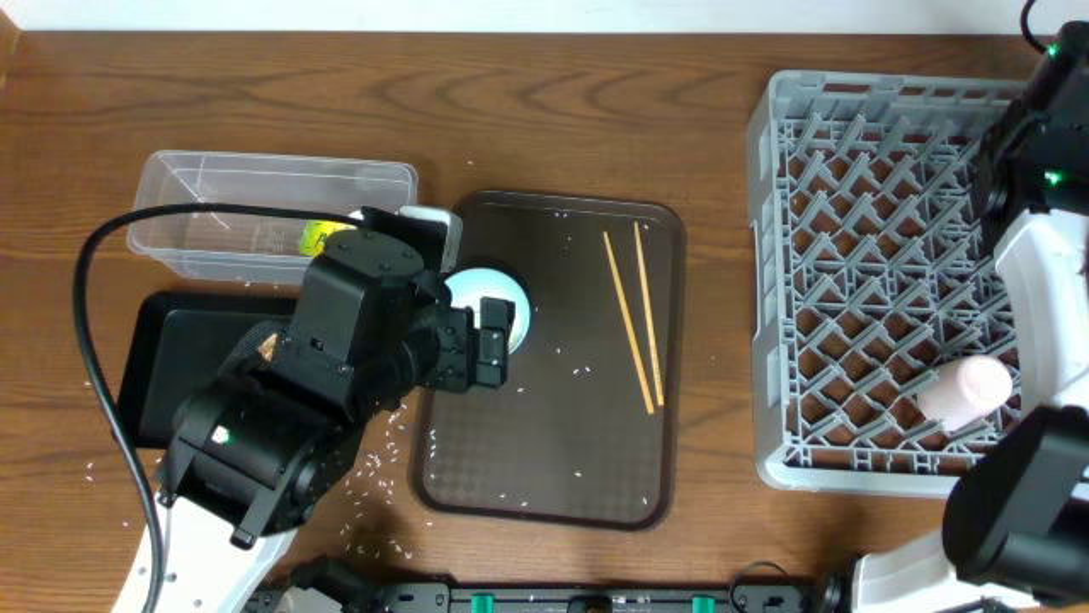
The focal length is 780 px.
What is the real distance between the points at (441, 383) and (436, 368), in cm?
1.2
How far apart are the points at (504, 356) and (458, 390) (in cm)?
4.1
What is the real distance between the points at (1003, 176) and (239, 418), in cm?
54.8
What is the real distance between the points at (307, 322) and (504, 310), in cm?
16.4
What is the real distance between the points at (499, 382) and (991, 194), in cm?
38.8
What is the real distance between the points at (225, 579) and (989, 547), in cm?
42.7
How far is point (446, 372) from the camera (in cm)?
55.5
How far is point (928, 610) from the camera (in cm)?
58.3
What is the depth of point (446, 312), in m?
0.538
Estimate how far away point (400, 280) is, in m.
0.431
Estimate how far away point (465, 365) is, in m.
0.547
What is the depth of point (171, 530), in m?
0.393
